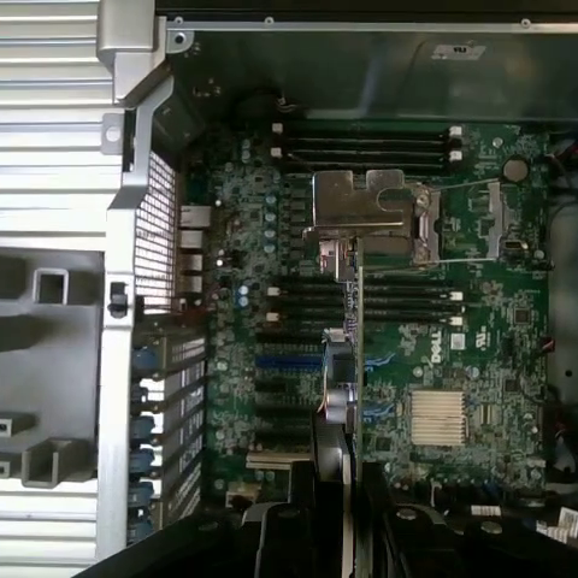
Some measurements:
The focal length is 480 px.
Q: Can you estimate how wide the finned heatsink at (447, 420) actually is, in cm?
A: ~4.5 centimetres
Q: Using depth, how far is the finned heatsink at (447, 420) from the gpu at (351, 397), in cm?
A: ~28.4 centimetres
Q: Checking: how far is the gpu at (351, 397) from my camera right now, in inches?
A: ~5.3 inches
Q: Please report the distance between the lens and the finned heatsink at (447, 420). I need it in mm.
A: ~388 millimetres
